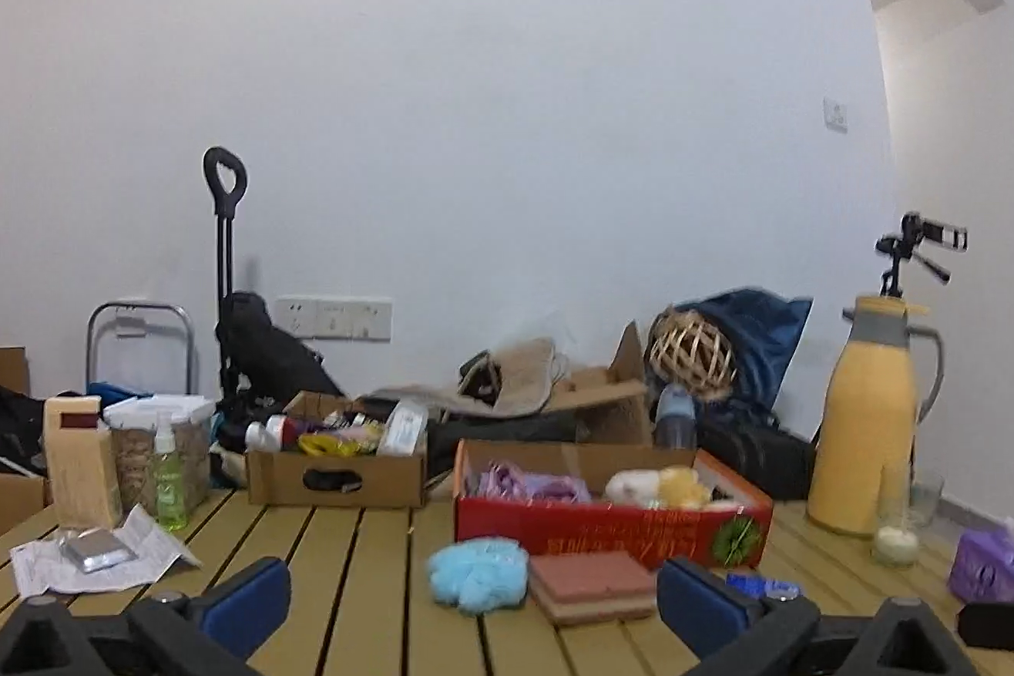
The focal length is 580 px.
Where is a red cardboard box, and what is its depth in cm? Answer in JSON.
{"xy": [602, 527], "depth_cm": 52.5}
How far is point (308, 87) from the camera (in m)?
1.104
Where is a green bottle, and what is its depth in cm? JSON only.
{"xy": [171, 477], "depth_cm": 55.6}
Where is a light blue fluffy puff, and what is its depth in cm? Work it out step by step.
Position in the image: (477, 571)
Opposite edges: (429, 584), (528, 570)
Span in the image = sqrt((528 - 429)^2 + (584 - 570)^2) = 100 px
Physical span ≈ 8.3 cm
Depth = focal length * physical span / span in the image = 580 * 8.3 / 100 = 48.1 cm
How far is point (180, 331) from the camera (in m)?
1.178
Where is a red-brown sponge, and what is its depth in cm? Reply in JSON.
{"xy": [592, 585], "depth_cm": 44.9}
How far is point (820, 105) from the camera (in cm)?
119.4
